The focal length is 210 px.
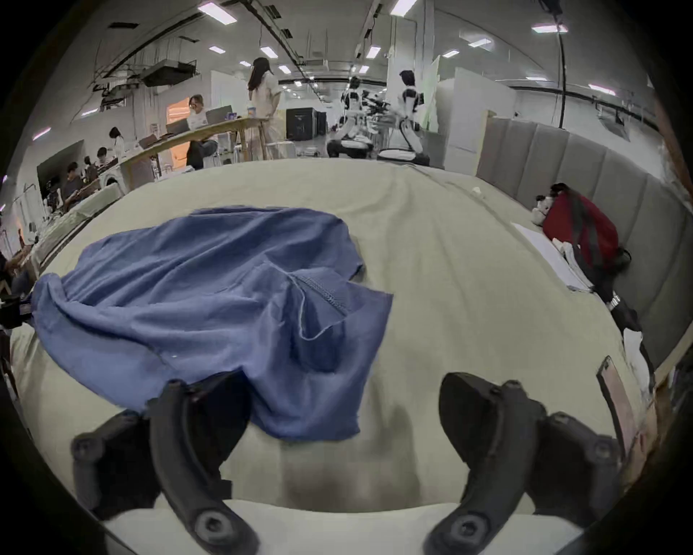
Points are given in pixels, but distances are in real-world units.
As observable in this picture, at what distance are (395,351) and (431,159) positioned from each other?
3.510 metres

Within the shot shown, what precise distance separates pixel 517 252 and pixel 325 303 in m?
0.348

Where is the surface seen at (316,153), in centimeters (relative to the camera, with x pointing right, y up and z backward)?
(-59.9, 248.5, -359.2)

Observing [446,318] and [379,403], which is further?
[446,318]

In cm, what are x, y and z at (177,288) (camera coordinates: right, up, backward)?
(-18.2, -1.1, -17.3)

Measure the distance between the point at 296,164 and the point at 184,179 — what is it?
1.721 ft

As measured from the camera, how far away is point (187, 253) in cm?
20.6

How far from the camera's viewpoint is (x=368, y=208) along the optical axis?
14.13 inches

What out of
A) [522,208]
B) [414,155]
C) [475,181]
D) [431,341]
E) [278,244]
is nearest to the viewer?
[431,341]

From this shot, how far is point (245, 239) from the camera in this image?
0.215m

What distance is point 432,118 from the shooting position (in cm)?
236.5

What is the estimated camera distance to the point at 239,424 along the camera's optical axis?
111mm

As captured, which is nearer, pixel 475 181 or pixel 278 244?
pixel 278 244

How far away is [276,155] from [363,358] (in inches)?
98.09

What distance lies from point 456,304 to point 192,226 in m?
0.347

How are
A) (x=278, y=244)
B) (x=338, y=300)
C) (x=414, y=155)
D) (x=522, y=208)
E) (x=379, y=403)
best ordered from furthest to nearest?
(x=414, y=155) → (x=522, y=208) → (x=278, y=244) → (x=338, y=300) → (x=379, y=403)

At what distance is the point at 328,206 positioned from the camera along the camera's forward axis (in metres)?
0.356

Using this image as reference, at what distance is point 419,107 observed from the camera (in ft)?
6.609

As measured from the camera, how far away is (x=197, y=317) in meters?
0.142

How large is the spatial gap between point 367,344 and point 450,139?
310.7 centimetres

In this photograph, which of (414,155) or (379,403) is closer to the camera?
(379,403)

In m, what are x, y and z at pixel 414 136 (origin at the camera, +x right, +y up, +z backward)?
(0.907, 1.893, -2.240)

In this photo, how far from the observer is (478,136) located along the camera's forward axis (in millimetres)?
2009
